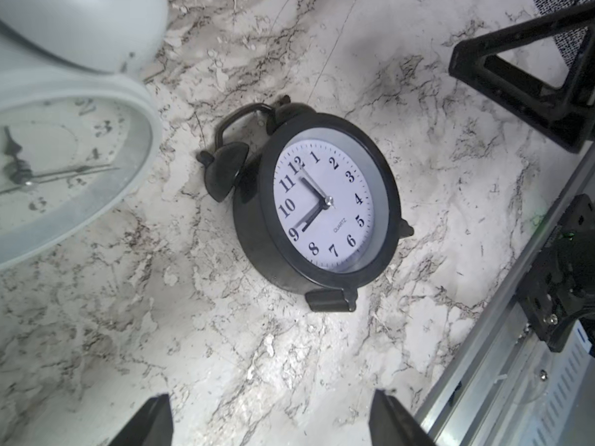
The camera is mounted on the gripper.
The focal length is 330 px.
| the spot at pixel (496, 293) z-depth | 322 mm |
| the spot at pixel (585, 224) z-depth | 410 mm |
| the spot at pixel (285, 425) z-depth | 195 mm |
